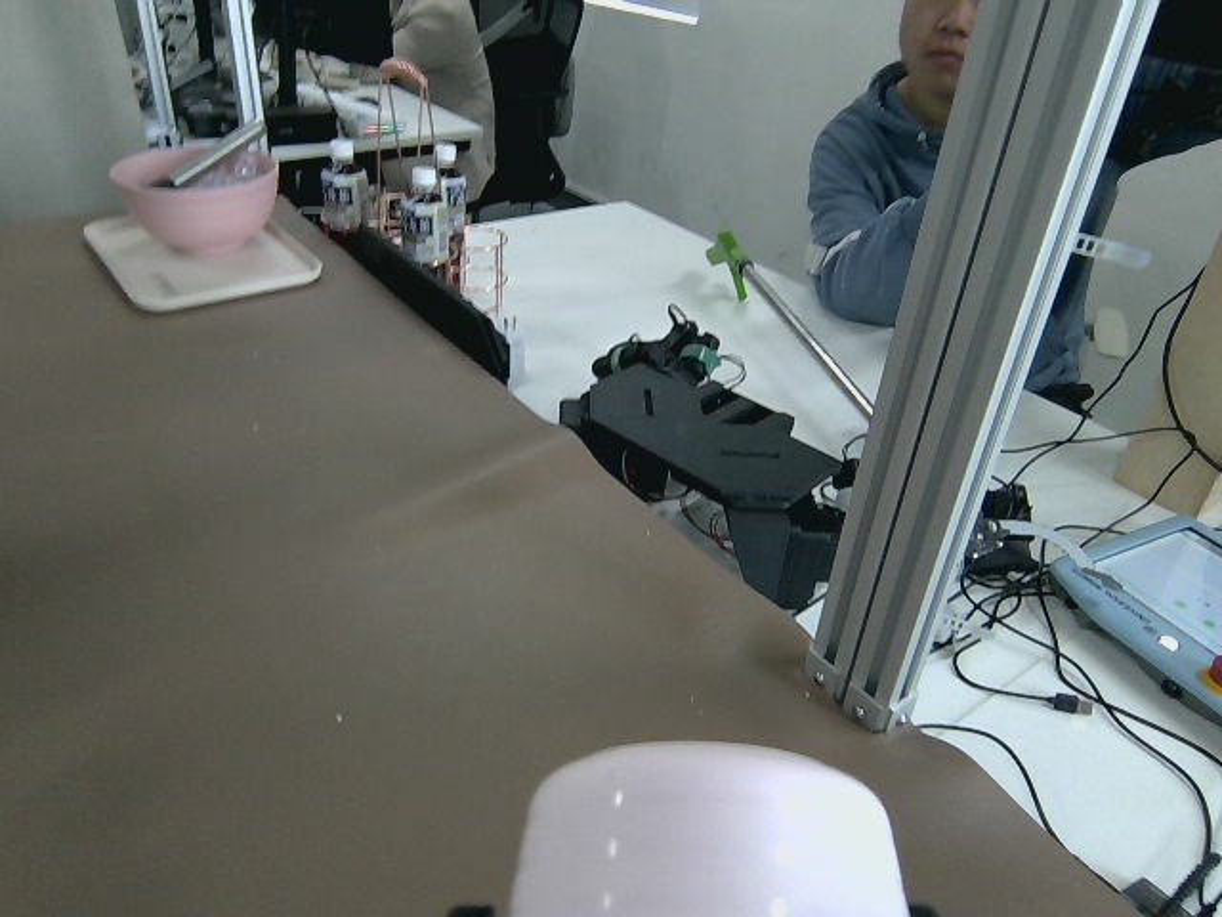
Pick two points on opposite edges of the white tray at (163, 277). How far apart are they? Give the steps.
Actual span ≈ 28.9 cm
Edge pixels: (104, 262), (317, 273)
Apparent span = √((317 − 104)² + (273 − 262)²) = 213 px
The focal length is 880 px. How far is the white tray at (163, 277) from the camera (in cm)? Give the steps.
Distance = focal length × actual span ÷ apparent span = 880 × 28.9 ÷ 213 = 119.4 cm
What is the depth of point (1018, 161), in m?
0.38
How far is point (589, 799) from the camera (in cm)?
12.9
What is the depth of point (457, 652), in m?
0.61
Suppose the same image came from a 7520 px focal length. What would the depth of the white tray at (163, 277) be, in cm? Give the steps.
Distance = focal length × actual span ÷ apparent span = 7520 × 28.9 ÷ 213 = 1020.3 cm
